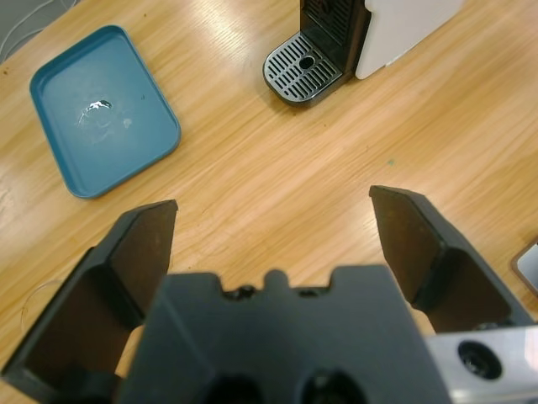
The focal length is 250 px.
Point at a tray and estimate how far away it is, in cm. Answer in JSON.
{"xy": [102, 110], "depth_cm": 35.2}
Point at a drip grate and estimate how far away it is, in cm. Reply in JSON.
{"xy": [303, 69], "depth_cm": 30.7}
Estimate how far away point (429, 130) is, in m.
0.30
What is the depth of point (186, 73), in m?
0.35
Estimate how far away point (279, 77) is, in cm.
30.8
